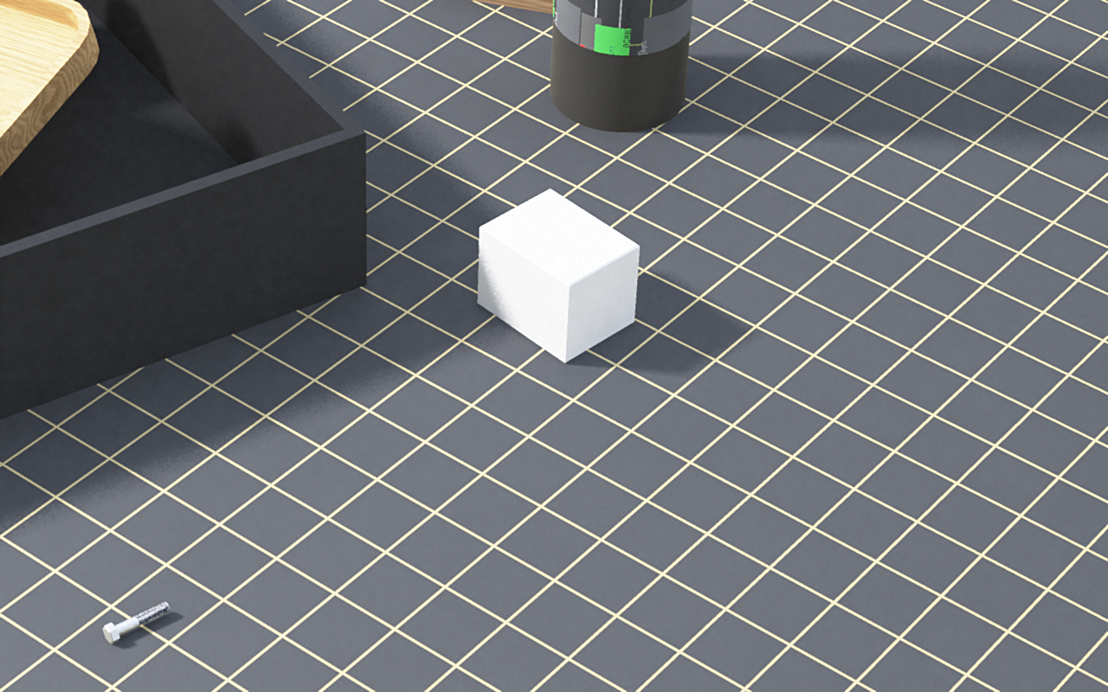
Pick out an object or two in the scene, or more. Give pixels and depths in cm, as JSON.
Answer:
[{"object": "bolt", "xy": [133, 622], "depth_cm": 101.5}]

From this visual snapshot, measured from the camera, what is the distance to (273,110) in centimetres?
118.0

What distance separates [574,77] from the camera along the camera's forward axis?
125.5 cm

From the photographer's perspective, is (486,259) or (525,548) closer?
(525,548)

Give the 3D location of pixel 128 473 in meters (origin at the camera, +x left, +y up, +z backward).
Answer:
(0.158, -0.047, -1.081)

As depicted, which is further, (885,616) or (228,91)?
(228,91)

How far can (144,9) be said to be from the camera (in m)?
1.260

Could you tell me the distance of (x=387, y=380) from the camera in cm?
112.8

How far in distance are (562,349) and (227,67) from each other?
0.634 ft

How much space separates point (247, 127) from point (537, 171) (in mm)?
125

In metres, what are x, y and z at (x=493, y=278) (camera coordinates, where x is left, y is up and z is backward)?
(0.024, 0.027, -1.151)

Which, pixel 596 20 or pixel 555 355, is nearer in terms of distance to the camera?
pixel 555 355

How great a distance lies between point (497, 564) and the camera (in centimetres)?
105.1

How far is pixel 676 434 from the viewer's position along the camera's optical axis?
1110 mm

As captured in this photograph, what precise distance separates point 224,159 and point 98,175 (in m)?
0.053

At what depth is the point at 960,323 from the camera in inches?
46.06

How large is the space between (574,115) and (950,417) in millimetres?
240

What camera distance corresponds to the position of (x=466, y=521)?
42.06 inches
